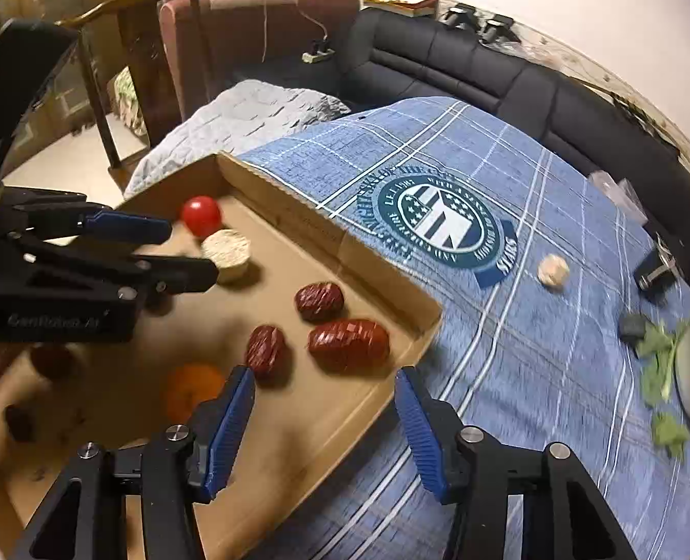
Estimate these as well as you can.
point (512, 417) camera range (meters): 0.165
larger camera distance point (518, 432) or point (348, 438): point (518, 432)
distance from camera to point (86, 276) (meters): 0.088
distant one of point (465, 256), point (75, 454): point (465, 256)
